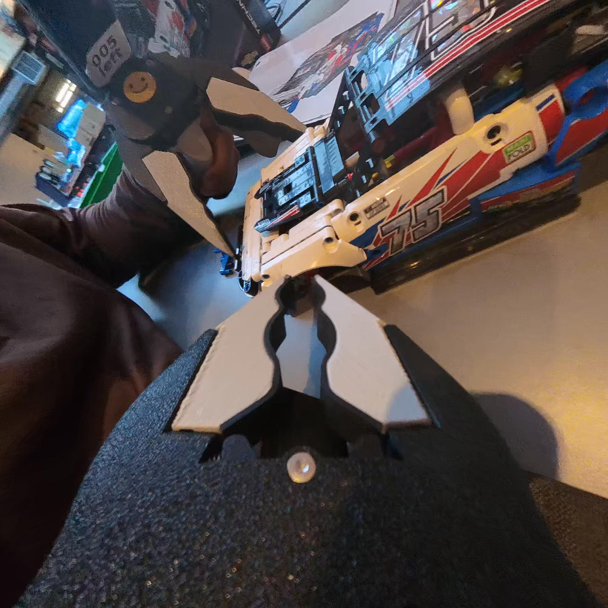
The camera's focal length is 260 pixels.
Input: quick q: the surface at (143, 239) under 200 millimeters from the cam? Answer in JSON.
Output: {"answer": false}
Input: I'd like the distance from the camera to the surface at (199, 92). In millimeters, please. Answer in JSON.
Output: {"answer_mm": 205}
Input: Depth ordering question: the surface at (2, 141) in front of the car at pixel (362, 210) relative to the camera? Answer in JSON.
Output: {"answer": false}
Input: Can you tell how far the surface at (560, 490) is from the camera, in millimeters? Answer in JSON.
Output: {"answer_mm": 91}
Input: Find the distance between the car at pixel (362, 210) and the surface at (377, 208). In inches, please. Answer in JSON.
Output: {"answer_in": 0.3}
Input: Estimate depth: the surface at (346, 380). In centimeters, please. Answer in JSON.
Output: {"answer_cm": 7.5}
